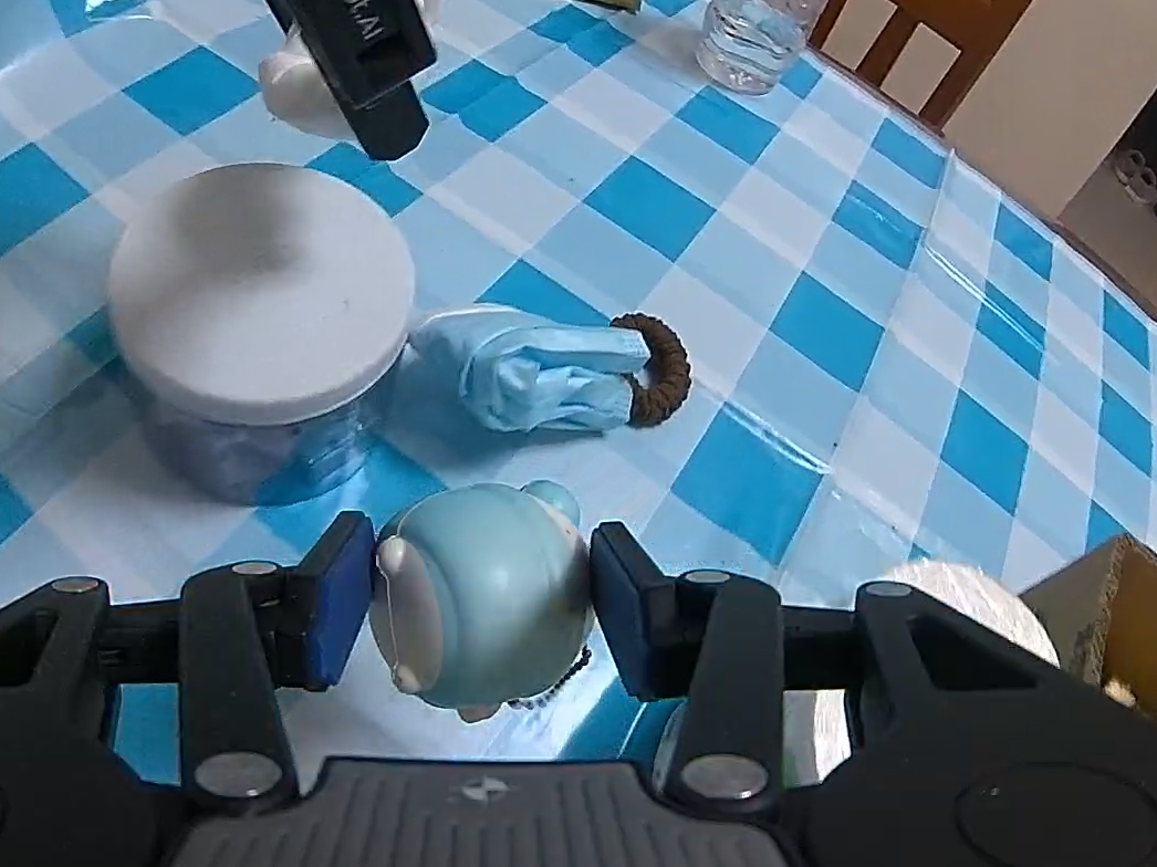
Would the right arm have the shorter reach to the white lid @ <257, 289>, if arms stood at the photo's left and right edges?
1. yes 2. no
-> 2
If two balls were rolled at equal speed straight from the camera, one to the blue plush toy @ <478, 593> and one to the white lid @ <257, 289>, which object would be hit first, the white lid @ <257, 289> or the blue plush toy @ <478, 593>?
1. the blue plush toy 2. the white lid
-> 1
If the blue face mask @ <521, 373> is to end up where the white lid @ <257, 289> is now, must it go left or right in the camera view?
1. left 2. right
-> 1
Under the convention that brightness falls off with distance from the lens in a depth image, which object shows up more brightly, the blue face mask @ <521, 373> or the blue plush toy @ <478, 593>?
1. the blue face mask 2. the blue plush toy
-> 2
